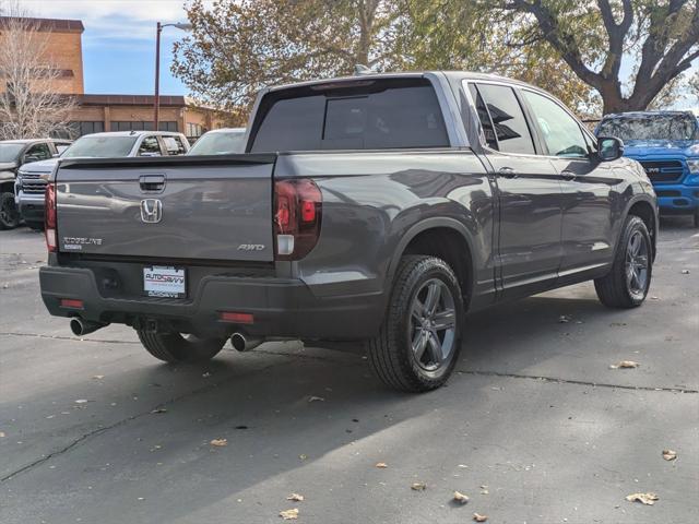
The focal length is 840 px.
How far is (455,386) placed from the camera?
527cm

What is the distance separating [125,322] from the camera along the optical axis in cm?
488

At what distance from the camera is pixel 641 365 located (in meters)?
5.65

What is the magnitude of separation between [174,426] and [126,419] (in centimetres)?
35

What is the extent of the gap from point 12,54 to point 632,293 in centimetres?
4779

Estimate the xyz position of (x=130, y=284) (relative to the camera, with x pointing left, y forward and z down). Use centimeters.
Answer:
(125, 482, 13)

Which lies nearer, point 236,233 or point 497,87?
point 236,233

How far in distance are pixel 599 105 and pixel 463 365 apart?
4038 cm

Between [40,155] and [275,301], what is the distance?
16431 mm

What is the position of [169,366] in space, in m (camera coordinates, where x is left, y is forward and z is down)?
(1.29, 6.05, 0.75)

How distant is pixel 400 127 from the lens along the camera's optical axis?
5688 mm

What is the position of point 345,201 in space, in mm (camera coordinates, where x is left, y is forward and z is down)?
(20, 4426, -318)

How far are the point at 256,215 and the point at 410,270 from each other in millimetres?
1046

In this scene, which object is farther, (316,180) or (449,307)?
(449,307)

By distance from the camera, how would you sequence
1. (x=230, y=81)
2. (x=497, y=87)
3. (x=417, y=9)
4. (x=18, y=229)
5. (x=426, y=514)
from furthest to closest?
(x=230, y=81)
(x=417, y=9)
(x=18, y=229)
(x=497, y=87)
(x=426, y=514)

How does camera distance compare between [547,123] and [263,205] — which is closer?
[263,205]

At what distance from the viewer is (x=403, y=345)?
4836 millimetres

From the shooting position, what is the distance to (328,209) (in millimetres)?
4336

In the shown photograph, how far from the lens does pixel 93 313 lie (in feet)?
16.0

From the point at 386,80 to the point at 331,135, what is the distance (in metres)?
0.56

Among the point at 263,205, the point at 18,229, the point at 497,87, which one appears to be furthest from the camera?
the point at 18,229

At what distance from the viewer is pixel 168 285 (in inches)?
183

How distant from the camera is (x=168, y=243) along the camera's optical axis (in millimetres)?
4609
